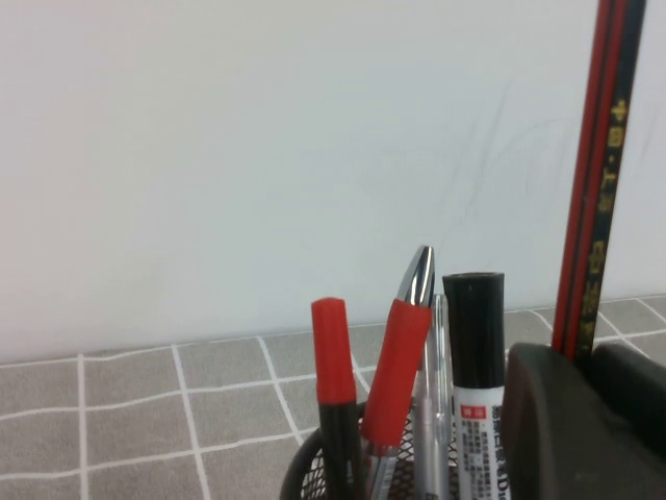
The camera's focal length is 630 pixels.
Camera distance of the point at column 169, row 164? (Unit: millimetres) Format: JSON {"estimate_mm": 322}
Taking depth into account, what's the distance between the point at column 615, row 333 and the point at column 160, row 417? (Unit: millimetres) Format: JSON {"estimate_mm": 314}
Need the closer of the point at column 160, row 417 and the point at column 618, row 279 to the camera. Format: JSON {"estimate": "point at column 160, row 417"}
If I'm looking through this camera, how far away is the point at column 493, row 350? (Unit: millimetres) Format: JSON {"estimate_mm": 171}
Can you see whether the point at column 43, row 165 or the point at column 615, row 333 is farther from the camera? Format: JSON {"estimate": "point at column 615, row 333"}
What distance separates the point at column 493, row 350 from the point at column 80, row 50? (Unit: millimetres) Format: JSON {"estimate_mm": 223}
